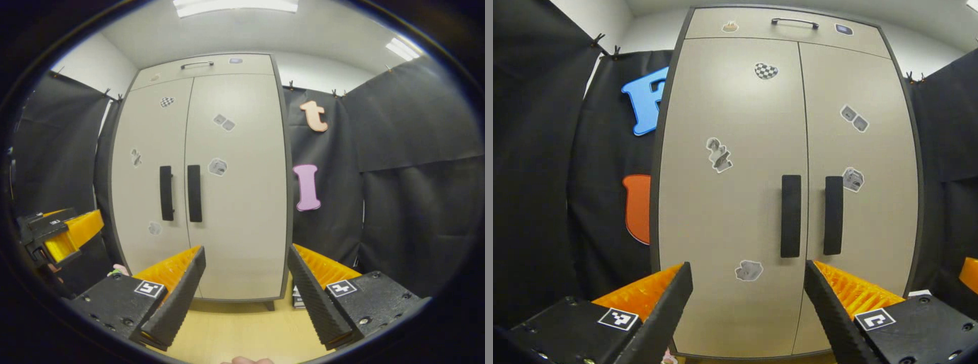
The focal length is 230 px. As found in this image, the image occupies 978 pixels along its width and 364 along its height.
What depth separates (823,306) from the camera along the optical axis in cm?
10.1

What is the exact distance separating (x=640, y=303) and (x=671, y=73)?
42.3 cm

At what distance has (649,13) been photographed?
1.359 meters

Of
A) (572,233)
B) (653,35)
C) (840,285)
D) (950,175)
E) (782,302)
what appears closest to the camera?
(840,285)

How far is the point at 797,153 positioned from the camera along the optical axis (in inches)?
14.51

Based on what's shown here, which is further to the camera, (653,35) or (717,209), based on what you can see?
(653,35)

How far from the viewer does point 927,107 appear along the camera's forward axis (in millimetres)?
520

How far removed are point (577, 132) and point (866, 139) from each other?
3.194 feet

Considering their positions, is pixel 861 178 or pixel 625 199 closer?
pixel 861 178

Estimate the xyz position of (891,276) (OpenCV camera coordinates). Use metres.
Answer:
(0.316, 0.234, 0.352)

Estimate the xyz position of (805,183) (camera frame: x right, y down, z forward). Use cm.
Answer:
(11.6, 0.4, 36.4)

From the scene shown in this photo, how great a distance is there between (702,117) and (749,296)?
0.361m

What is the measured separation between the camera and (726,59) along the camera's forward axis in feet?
1.264

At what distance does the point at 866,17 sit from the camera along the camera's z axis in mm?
1287

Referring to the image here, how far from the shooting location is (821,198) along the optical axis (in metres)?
0.364

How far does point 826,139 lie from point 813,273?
1.006 ft

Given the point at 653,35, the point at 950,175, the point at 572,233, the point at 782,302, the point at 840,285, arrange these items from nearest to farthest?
the point at 840,285 → the point at 782,302 → the point at 950,175 → the point at 572,233 → the point at 653,35

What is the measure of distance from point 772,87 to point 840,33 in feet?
0.951

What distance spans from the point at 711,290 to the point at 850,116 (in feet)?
1.452

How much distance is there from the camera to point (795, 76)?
38.2 centimetres

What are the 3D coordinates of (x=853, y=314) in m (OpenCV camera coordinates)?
(0.050, 0.068, 0.074)

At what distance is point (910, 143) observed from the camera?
14.20 inches
